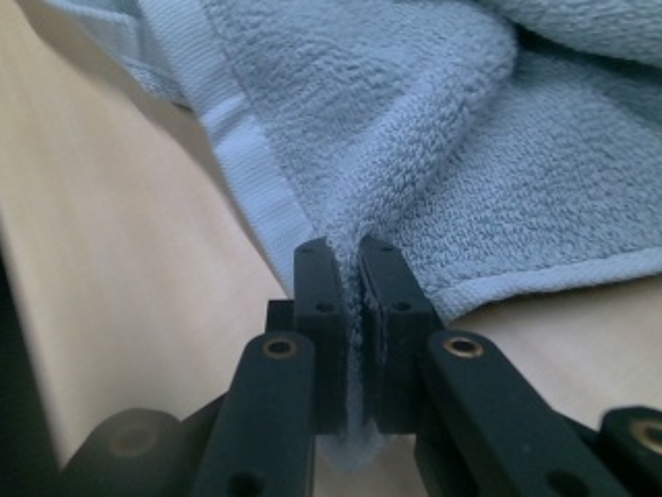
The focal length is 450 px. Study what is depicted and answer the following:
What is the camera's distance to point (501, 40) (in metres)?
0.166

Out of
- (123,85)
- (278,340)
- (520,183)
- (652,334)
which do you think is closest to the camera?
(278,340)

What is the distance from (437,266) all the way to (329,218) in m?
0.034

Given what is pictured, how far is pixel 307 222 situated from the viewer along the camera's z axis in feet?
0.438

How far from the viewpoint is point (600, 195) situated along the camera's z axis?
0.149 metres

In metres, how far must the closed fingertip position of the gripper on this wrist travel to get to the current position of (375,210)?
0.024

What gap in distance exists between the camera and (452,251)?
13.4 centimetres

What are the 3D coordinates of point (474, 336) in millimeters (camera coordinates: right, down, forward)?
(23, 14, 75)

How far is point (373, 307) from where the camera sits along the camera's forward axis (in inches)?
3.30

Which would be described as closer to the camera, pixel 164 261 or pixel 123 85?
pixel 164 261

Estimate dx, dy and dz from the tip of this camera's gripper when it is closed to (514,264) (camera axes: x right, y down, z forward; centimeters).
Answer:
(5.1, -0.2, 2.0)

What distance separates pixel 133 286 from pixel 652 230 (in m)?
0.165

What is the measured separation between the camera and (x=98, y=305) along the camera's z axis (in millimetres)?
147

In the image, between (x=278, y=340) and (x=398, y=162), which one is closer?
(x=278, y=340)

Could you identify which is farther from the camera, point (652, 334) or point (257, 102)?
point (257, 102)

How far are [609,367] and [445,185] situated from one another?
0.222 feet

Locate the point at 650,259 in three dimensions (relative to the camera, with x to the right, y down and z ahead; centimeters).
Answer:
(9.1, 0.3, 13.4)

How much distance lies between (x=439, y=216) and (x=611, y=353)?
0.190 feet

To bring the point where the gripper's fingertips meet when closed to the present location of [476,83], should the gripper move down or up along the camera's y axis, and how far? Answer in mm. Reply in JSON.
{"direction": "up", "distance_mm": 61}

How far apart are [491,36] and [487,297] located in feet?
0.333

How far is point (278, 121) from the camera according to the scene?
15.3 centimetres

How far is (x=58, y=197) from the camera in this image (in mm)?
168

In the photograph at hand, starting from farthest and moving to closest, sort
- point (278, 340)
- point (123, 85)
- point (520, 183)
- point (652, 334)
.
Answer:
point (123, 85)
point (520, 183)
point (652, 334)
point (278, 340)

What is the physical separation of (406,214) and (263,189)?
45 millimetres

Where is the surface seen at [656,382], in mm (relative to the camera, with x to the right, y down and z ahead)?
(79, 33, 114)

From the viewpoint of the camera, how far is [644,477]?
2.05 inches

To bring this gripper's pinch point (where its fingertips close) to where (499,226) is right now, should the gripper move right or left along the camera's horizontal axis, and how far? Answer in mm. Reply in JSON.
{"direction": "right", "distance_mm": 49}
